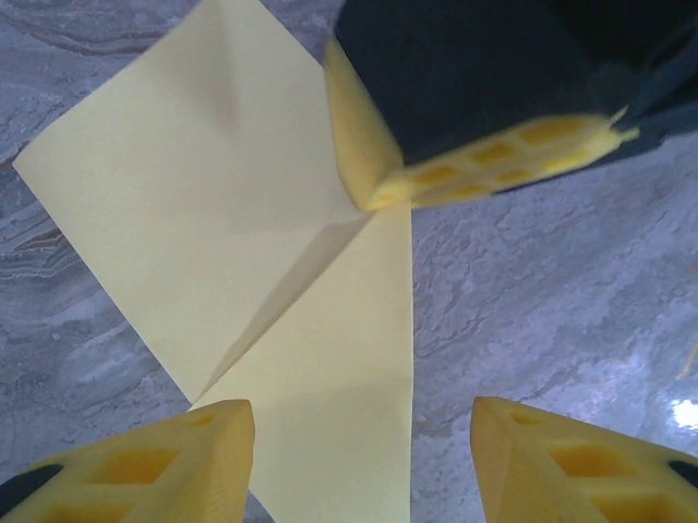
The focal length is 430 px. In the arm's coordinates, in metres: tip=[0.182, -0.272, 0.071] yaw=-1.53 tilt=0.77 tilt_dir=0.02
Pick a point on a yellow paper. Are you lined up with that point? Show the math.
Yellow paper: at (325, 380)
Where the gripper would land if lowered straight down: (357, 416)
Error right in the image ≈ -0.011 m
Error up in the image ≈ 0.011 m
Image right, in the arm's axes = (cos(yaw), sin(yaw)) = (cos(-1.53), sin(-1.53)) = (0.041, -0.999)
Image up, in the arm's axes = (-sin(yaw), cos(yaw)) = (0.999, 0.041)
Move = error right * image right + error up * image up = -0.011 * (0.041, -0.999) + 0.011 * (0.999, 0.041) = (0.011, 0.011) m
Target = tip + move = (0.182, -0.272) + (0.011, 0.011) = (0.193, -0.261) m
Length of the move = sqrt(0.011^2 + 0.011^2) = 0.016 m
Lined up (within 0.02 m)? 0.016 < 0.02, so yes
